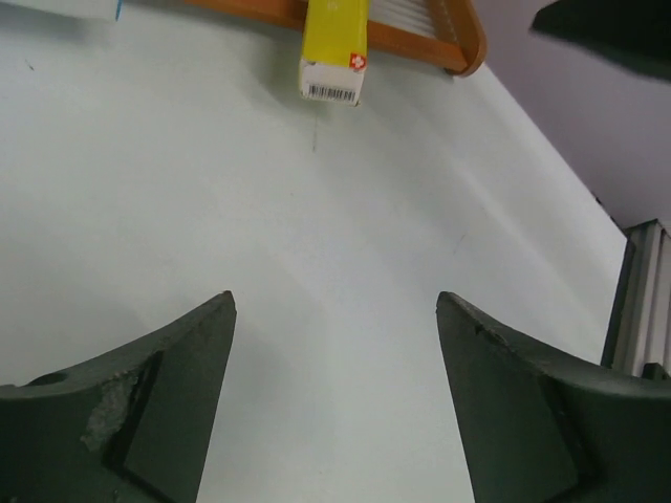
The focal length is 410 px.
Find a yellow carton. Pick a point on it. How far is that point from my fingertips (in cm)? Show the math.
Where the fingertips would meet: pixel (334, 303), depth ≈ 14.9 cm
Yellow carton: pixel (333, 62), depth ≈ 23.1 cm
Forward = object depth - fingertip depth = 23.1 - 14.9 = 8.2 cm
Right of the fingertips ≈ -0.1 cm
Down from the fingertips ≈ -12.7 cm
Straight-line distance = √(forward² + right² + down²) = √(8.2² + (-0.1)² + (-12.7)²) = 15.1 cm
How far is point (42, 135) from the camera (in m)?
0.193
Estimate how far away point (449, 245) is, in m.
0.308
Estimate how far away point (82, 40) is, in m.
0.218
